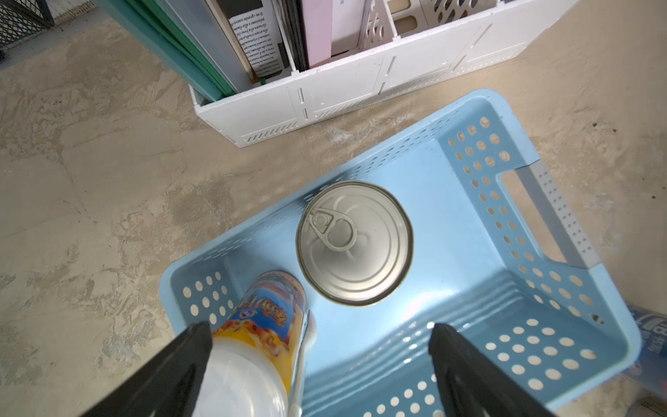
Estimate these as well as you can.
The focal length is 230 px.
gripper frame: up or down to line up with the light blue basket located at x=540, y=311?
Down
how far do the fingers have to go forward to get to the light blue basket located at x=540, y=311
9.2 centimeters
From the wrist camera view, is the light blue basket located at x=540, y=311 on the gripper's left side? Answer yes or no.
No
